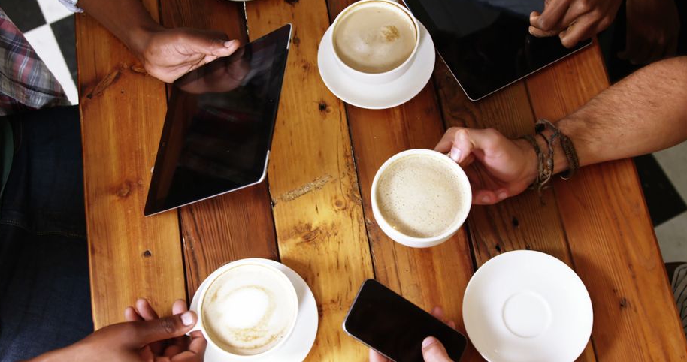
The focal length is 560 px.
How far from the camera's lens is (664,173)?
1.93m

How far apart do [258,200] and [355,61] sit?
11.8 inches

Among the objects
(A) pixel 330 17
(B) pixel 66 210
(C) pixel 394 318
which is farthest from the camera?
(B) pixel 66 210

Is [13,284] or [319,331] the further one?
[13,284]

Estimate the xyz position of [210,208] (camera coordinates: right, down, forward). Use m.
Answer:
(-0.24, 0.05, 1.01)

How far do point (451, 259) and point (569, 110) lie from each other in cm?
36

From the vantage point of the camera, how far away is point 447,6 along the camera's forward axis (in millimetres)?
1085

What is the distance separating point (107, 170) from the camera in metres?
1.04

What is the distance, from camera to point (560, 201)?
3.26ft

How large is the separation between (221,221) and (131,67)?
0.37 m

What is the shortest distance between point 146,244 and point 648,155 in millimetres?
1677

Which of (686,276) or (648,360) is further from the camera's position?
(686,276)

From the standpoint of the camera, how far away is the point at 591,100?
1016mm

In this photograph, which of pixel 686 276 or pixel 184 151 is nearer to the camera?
pixel 184 151

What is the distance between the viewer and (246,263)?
0.92m

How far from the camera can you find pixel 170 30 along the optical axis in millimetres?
1054

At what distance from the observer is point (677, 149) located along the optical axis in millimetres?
1957

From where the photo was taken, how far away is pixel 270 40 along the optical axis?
963 millimetres

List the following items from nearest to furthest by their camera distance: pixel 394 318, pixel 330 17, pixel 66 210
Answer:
pixel 394 318, pixel 330 17, pixel 66 210

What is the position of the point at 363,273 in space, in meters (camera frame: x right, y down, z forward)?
(0.03, 0.16, 0.96)

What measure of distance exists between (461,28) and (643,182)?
1200mm

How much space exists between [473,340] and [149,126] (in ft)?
2.26

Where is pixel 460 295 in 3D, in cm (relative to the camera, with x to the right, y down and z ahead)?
(20, 19, 95)
